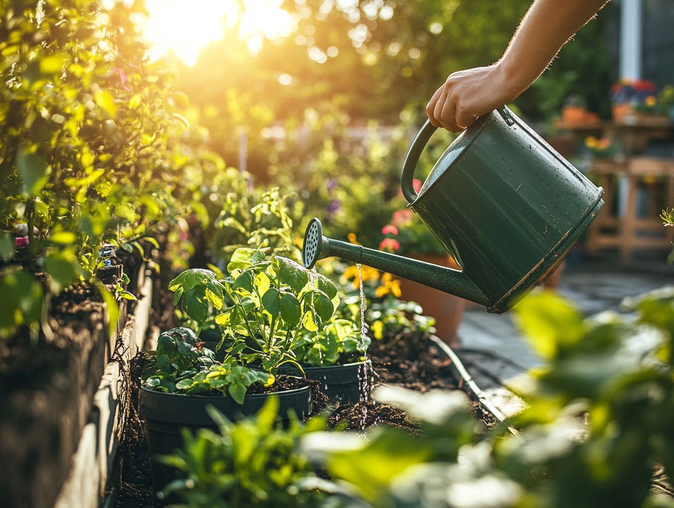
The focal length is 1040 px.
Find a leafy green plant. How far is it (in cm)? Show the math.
Location: (269, 310)
Opposite edges: (175, 278), (365, 344)
Size in pixels = √((365 - 175)² + (344 - 278)²) = 201 px
Real size ≈ 26.1 cm
Distance from the camera = focal length · real size / size in pixels = 1040 · 26.1 / 201 = 135.0 cm
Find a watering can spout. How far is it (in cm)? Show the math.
Location: (389, 264)
Opposite edges: (304, 238), (488, 299)
Size in pixels = √((488 - 304)² + (299 - 238)²) = 194 px
Real size ≈ 26.1 cm
Distance from the camera = focal length · real size / size in pixels = 1040 · 26.1 / 194 = 139.9 cm
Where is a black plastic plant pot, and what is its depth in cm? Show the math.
Location: (197, 417)
Opposite edges: (146, 432), (311, 391)
Size in pixels = √((311 - 146)² + (432 - 391)²) = 170 px
Real size ≈ 19.8 cm
Distance from the camera = focal length · real size / size in pixels = 1040 · 19.8 / 170 = 121.1 cm
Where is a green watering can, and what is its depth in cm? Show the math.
Location: (484, 214)
Opposite edges: (307, 266), (590, 182)
Size in pixels = √((590 - 307)² + (266 - 182)²) = 295 px
Real size ≈ 38.9 cm
Distance from the camera = focal length · real size / size in pixels = 1040 · 38.9 / 295 = 137.1 cm
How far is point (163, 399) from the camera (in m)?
1.21
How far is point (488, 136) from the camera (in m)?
1.37
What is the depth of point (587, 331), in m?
0.90
